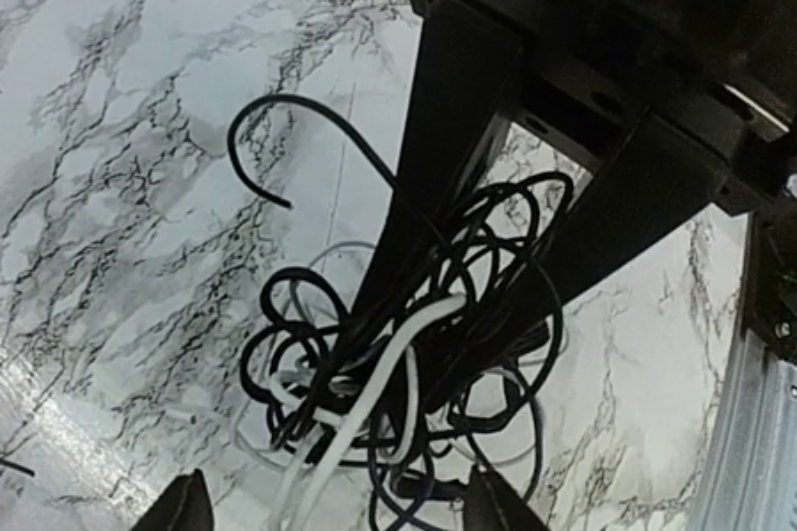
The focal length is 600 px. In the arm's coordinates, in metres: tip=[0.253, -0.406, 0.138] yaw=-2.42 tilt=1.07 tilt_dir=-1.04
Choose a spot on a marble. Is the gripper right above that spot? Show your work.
Marble: at (20, 20)
Going straight down, the gripper lands at: (225, 529)
Offset right in the image ≈ -0.137 m
Offset up in the image ≈ 0.232 m
Image right, in the arm's axes = (cos(yaw), sin(yaw)) = (cos(-2.42), sin(-2.42)) = (-0.751, -0.661)
Image up, in the arm's axes = (-sin(yaw), cos(yaw)) = (0.661, -0.751)
Move = offset right × image right + offset up × image up = -0.137 × (-0.751, -0.661) + 0.232 × (0.661, -0.751) = (0.256, -0.084) m
Target = tip + move = (0.253, -0.406) + (0.256, -0.084) = (0.509, -0.490) m
Length of the move = √(0.256² + (-0.084)²) = 0.269 m
Lined up (within 0.02 m)? 0.269 ≥ 0.02, so no
